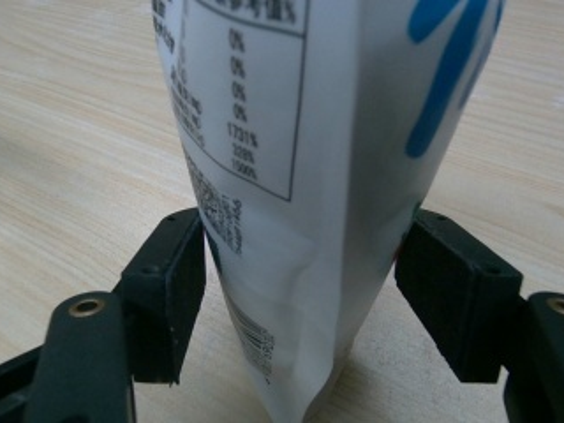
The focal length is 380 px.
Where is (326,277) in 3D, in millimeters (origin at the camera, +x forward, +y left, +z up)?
(53, -6, -9)

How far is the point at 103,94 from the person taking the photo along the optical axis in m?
0.221

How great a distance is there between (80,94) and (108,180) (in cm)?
8.0

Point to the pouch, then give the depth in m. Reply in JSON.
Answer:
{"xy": [311, 177], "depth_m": 0.042}

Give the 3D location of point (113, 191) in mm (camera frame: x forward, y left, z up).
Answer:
(172, 77, 9)

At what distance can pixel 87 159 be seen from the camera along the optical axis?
0.609ft

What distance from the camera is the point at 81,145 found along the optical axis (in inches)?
7.58

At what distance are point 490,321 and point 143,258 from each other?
0.065m

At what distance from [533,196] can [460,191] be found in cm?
3.1

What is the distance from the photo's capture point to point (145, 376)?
71 mm

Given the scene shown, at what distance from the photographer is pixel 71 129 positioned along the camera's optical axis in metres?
0.201

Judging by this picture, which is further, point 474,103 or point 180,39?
point 474,103

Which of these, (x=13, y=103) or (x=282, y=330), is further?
(x=13, y=103)

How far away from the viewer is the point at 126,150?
190 mm

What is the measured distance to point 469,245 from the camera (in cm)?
7.7

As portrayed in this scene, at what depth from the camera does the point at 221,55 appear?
38 mm

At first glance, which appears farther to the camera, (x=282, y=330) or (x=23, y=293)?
(x=23, y=293)

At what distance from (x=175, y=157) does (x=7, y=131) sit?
97 millimetres
